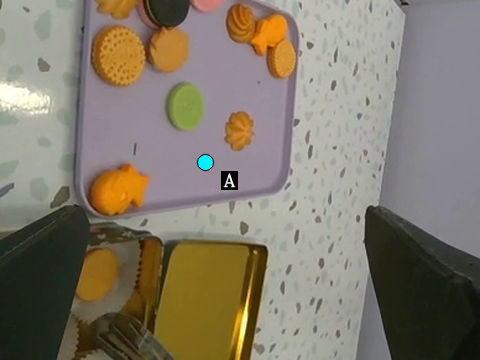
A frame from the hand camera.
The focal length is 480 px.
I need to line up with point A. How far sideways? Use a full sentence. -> With respect to the gripper tips, the lateral displacement of point A is 36mm left.
